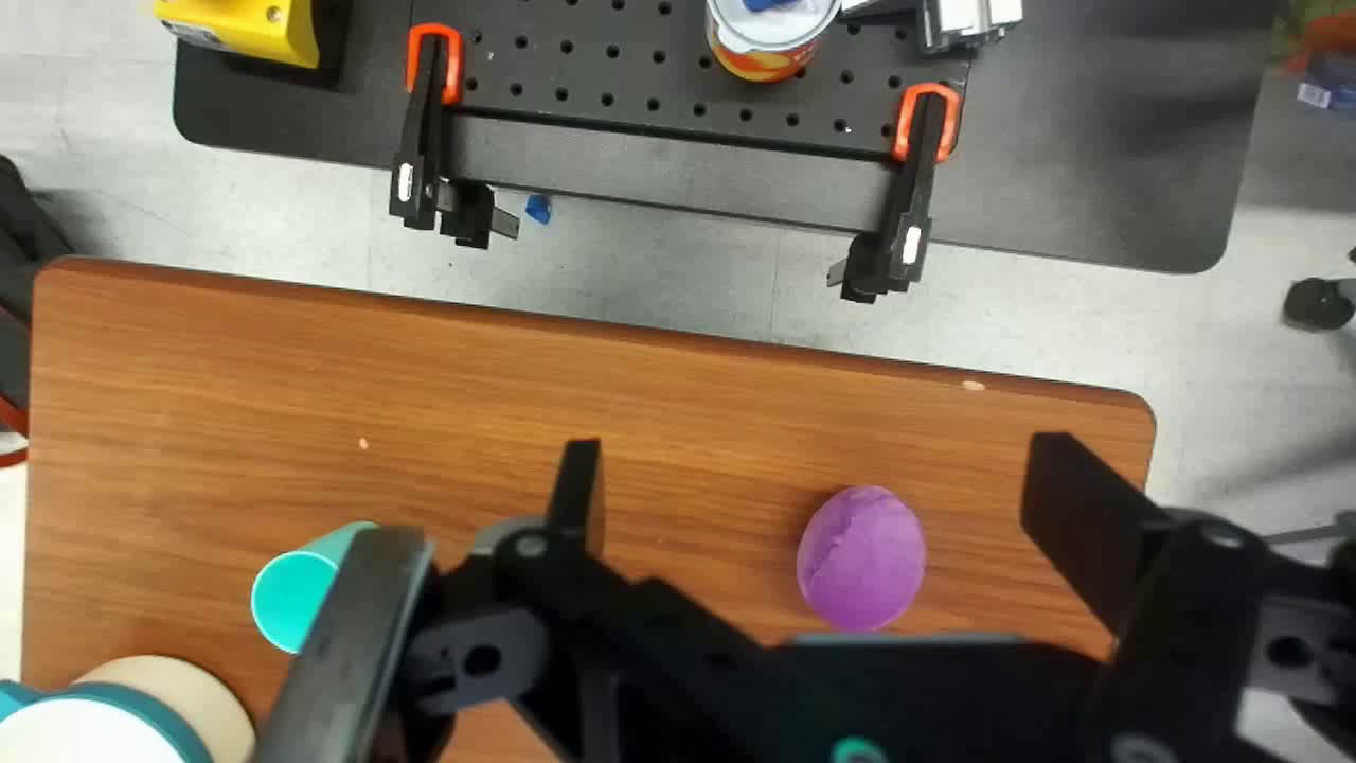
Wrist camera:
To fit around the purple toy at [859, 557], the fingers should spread 2.5 inches.
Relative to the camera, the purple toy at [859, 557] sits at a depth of 13.6 inches.
